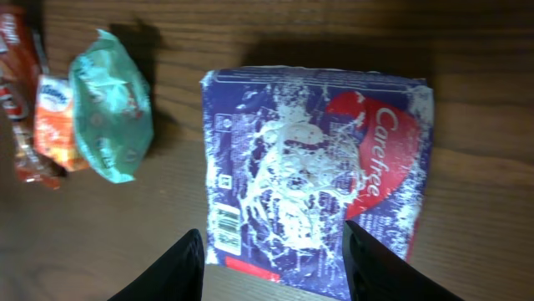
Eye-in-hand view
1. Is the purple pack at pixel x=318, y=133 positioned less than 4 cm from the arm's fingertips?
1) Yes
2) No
2)
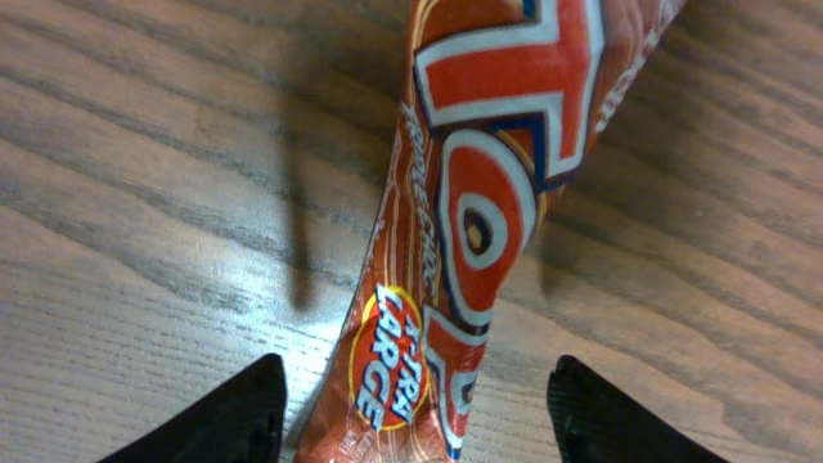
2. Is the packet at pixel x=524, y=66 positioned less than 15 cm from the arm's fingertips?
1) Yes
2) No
1)
